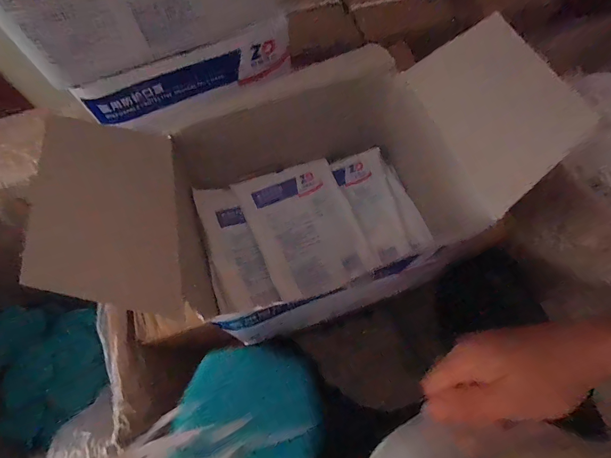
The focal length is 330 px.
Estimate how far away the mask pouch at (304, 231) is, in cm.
41.1
